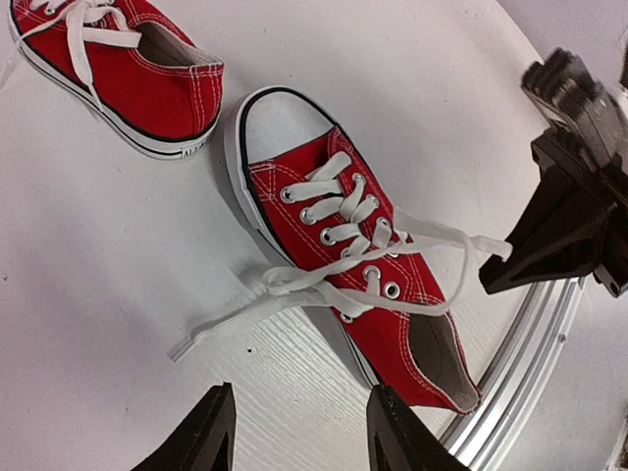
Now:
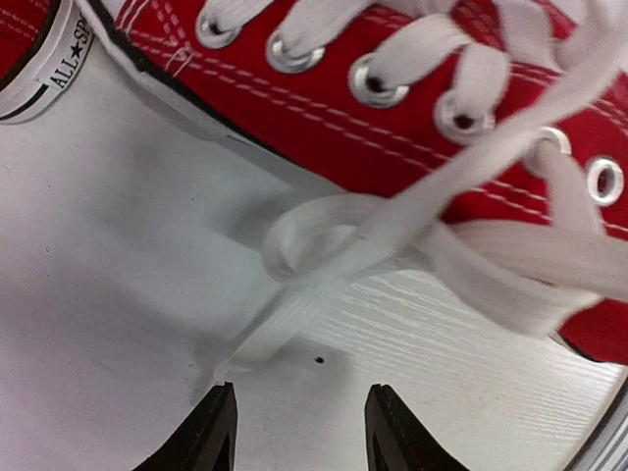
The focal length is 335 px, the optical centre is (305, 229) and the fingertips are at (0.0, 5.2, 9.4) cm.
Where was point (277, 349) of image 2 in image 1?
[231, 335]
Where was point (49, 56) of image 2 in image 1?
[194, 143]
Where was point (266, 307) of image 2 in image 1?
[237, 310]
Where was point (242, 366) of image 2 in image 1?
[212, 337]
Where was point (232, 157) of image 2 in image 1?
[250, 239]
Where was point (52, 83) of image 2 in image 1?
[184, 153]
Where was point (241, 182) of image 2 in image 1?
[249, 251]
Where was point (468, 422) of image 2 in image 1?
[316, 427]
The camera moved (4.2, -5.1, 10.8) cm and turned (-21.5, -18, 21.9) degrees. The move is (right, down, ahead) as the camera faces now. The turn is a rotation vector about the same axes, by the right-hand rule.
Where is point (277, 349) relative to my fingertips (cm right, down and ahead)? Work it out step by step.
Same point in image 1: (231, 335)
Lens distortion: small
With the camera's turn undone = (231, 335) rotated by (21.5, 18, -21.9) degrees = (356, 207)
Parallax in y = 207 - 349 = -142 px
Pixels from centre = 207 - 229 = -22 px
Depth = (focal length * move down - pixels from centre * move ahead) / parallax = (335 * (-5.1) - (-22) * 10.8) / (-142) = (-1708.5 - (-237.6)) / (-142) = -1470.9 / (-142) = 10.4 cm
Right of the camera: about -0.9 cm
Down from the camera: about 3.9 cm
Offset = (right, down, depth) - fingertips = (-0.9, 3.9, 10.4) - (0.0, 5.2, 9.4) = (-0.9, -1.3, 1.0) cm
Would closing now pinch that exact spot? maybe
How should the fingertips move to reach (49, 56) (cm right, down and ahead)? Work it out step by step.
Same point in image 1: (194, 143)
Lens distortion: too large to triangulate
Estimated depth: about 7.4 cm
Right of the camera: about -8.1 cm
Down from the camera: about -5.5 cm
Offset = (right, down, depth) - fingertips = (-8.1, -5.5, 7.4) - (0.0, 5.2, 9.4) = (-8.1, -10.7, -2.0) cm
Would closing now pinch that exact spot? no
